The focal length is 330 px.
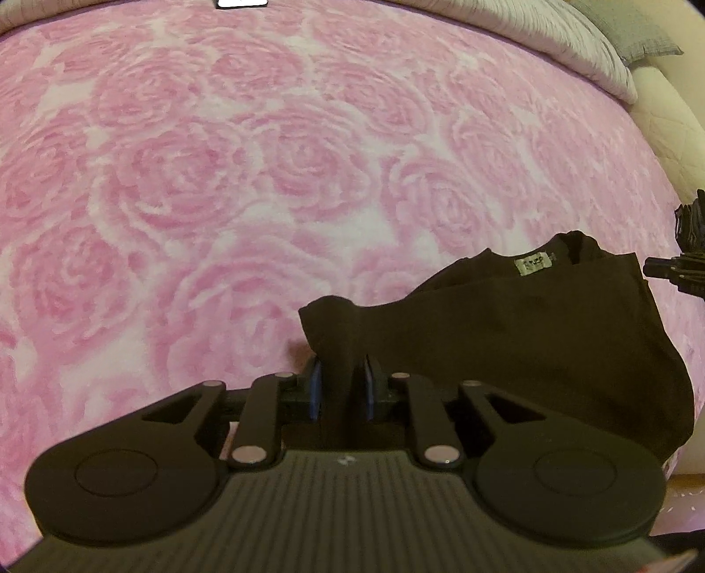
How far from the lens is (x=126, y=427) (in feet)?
0.19

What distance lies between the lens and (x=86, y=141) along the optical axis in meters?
0.17

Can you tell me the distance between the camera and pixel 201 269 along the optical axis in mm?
167

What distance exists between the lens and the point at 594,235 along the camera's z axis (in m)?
0.32

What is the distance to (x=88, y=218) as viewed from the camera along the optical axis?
6.03 inches

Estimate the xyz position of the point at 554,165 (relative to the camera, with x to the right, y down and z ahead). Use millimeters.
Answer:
(262, -150, 337)

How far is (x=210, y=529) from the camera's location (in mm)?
39

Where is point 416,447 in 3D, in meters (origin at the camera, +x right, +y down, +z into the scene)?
(0.014, 0.034, 0.061)

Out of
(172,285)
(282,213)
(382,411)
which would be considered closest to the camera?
(382,411)

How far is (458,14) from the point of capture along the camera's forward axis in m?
0.45

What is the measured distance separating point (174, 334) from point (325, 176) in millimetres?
141

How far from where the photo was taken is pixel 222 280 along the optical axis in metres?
0.17

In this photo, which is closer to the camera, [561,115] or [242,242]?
[242,242]

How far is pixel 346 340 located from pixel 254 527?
105mm

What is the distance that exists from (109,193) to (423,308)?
214 millimetres

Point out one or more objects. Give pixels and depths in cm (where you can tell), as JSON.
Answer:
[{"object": "pale neck label", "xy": [533, 265]}, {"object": "pink rose blanket", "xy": [264, 176], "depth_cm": 20.2}, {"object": "black garment", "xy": [550, 334]}, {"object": "grey pillow", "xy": [635, 31]}]

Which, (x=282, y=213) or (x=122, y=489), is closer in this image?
(x=122, y=489)

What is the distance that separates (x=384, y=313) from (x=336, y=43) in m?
0.31
